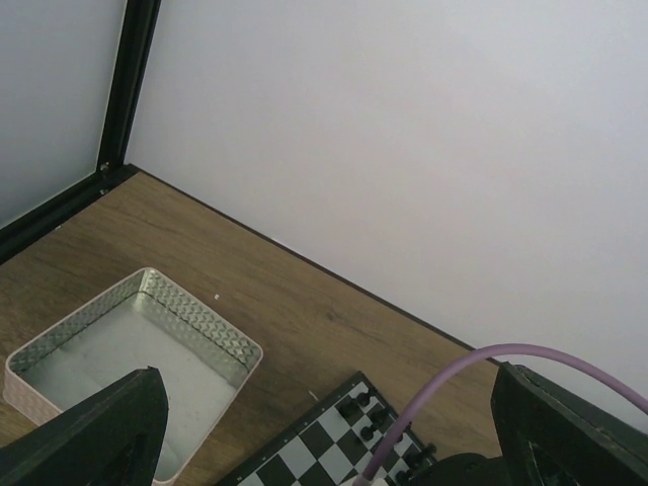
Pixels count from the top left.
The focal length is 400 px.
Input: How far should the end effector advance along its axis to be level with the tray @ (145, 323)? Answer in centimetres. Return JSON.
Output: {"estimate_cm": 30}
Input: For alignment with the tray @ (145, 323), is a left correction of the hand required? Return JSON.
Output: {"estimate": true}
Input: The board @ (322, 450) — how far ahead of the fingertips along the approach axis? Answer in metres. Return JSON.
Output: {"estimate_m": 0.23}
